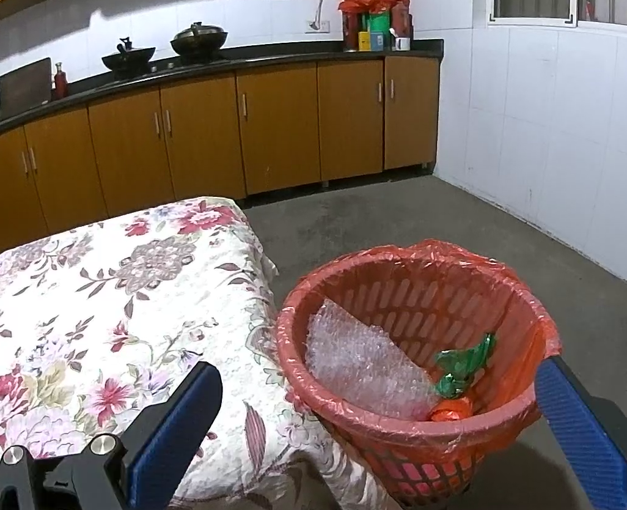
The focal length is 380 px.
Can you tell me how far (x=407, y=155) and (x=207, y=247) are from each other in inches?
73.04

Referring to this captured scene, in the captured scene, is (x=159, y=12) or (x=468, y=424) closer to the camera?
(x=468, y=424)

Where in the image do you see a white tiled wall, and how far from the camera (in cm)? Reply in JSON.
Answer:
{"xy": [625, 163], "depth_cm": 100.3}

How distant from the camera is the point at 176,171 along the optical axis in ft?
5.830

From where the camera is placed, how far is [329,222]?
1.769 m

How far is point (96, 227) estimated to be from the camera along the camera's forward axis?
0.647m

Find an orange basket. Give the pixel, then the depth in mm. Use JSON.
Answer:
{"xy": [417, 426], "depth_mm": 245}

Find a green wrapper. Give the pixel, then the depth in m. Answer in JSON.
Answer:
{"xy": [463, 362], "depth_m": 0.416}

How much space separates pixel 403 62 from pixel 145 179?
1.500 metres

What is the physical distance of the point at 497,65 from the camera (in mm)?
1522

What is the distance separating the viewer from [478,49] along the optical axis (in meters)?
1.603

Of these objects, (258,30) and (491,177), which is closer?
(491,177)

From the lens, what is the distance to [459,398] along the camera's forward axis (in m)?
0.438

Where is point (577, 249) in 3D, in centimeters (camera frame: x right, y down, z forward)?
(112.5, -2.2, 133.6)

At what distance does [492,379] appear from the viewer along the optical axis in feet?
1.366

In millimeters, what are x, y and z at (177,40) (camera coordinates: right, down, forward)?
(-762, -1106, 1663)

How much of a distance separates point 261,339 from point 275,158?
5.494 feet

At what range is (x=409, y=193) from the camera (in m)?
2.013

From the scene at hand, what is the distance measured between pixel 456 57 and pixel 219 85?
1.276m

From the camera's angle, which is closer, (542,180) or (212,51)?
(542,180)
